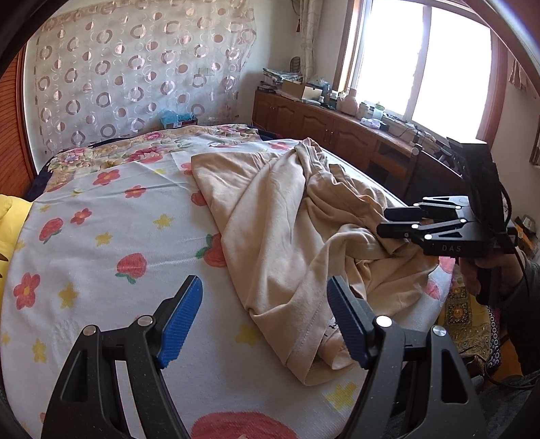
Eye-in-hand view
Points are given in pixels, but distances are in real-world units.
| range point (106, 148) to point (341, 128) | 157.1 centimeters |
| point (341, 128) distance from lens | 136.9 centimeters |
| point (301, 341) vs point (170, 132) nearer | point (301, 341) |
| point (190, 79) depth beyond point (106, 148) | 63.8 centimeters |
| greater camera distance (point (123, 298), point (242, 94)) | point (242, 94) |
